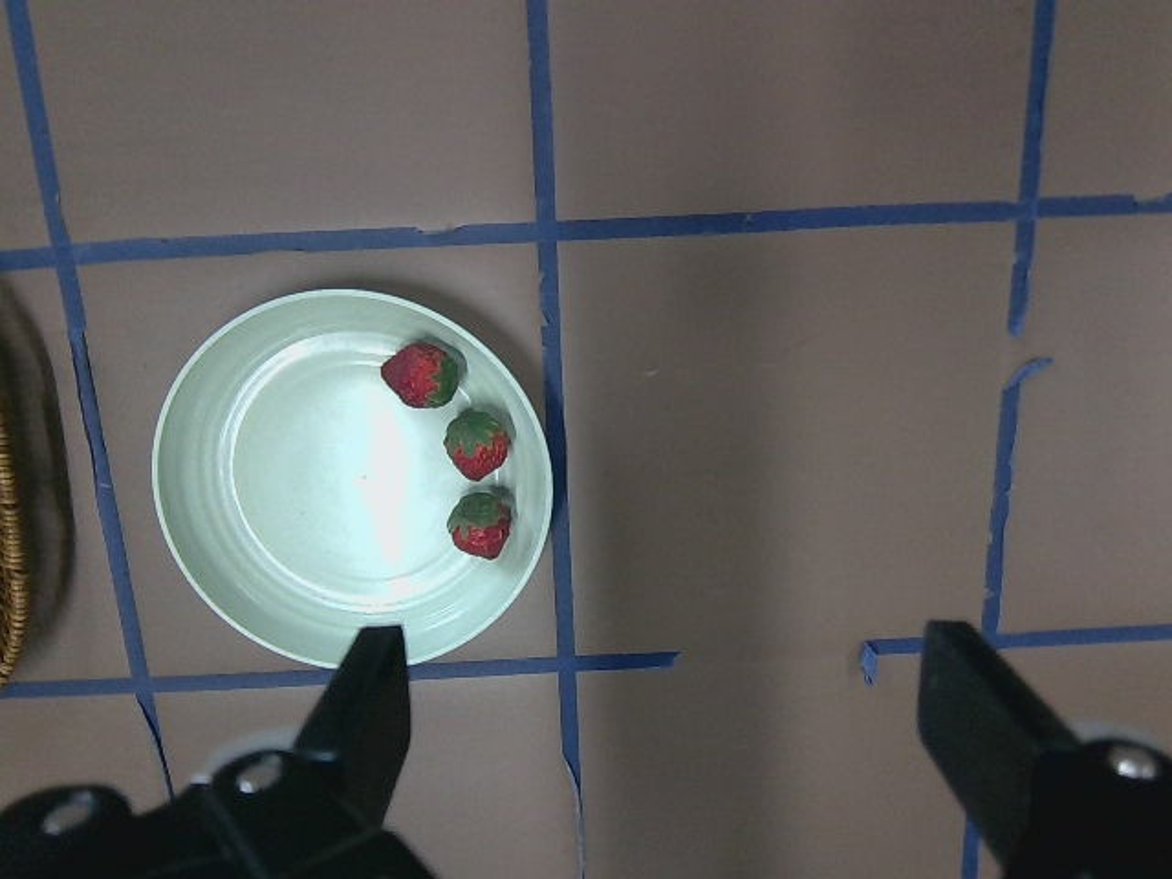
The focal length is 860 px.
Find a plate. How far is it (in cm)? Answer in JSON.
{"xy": [295, 493], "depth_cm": 44.6}
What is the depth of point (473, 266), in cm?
42.5
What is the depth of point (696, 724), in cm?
49.3
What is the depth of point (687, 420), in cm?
44.7
